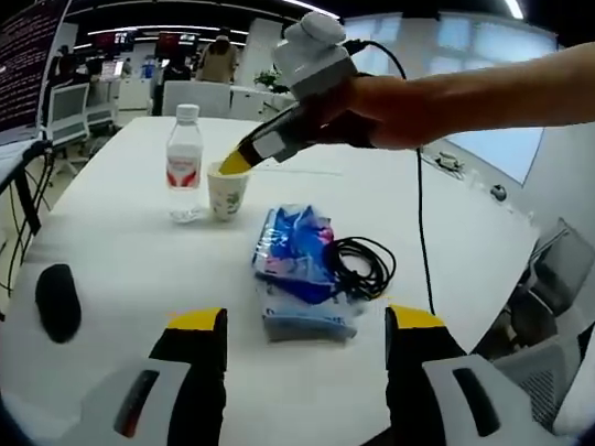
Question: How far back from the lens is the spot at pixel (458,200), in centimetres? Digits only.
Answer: 79.3

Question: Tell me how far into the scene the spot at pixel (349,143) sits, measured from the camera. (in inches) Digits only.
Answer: 8.6

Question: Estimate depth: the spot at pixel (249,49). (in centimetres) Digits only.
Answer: 456.2

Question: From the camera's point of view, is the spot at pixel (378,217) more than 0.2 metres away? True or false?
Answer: true

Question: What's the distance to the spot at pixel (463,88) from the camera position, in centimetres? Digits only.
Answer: 12.3

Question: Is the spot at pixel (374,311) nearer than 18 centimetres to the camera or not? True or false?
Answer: false

